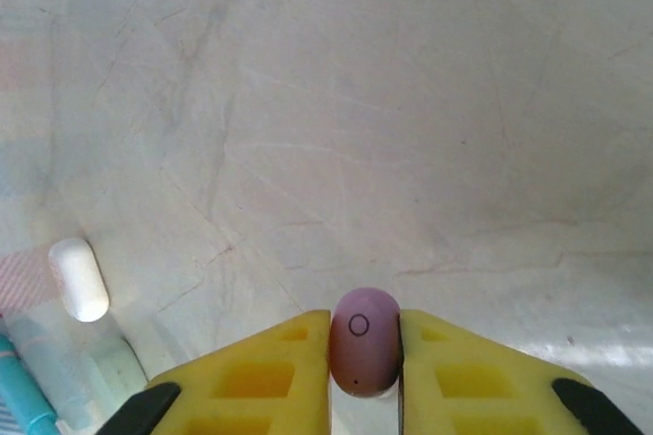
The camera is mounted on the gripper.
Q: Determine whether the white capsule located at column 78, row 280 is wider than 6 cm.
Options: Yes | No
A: No
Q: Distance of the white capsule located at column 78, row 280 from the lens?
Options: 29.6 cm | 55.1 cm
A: 29.6 cm
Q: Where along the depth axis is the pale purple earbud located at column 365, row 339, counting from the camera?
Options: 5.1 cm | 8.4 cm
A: 8.4 cm
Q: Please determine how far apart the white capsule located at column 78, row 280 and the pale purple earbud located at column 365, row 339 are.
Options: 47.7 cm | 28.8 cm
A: 28.8 cm
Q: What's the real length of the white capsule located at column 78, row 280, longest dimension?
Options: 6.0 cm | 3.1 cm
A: 6.0 cm
